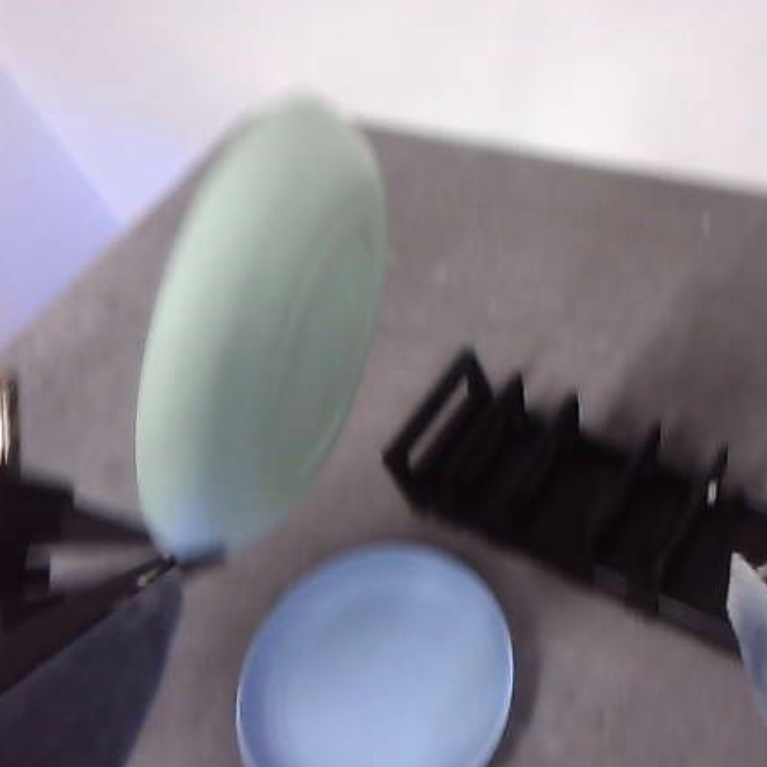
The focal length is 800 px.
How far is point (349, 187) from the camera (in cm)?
35.6
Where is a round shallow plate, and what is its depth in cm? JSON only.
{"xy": [378, 675], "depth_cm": 58.4}
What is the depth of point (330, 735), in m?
0.568
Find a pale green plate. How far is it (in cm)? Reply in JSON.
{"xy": [267, 303], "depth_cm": 32.1}
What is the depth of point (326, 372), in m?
0.394
